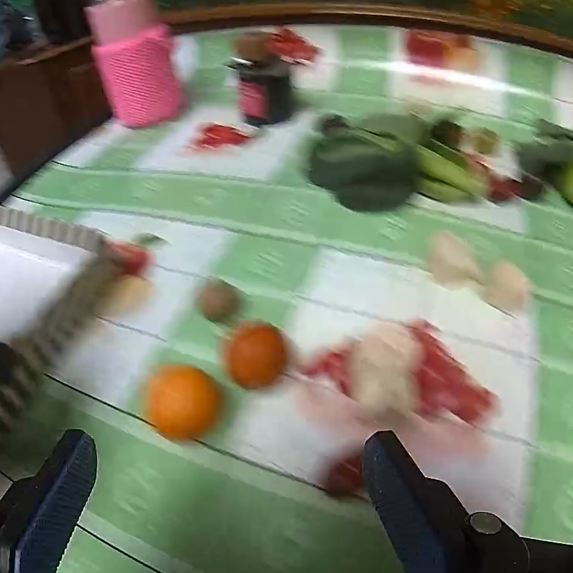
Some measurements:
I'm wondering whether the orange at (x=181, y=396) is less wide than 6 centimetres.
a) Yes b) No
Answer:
a
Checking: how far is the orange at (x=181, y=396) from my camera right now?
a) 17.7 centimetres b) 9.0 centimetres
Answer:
a
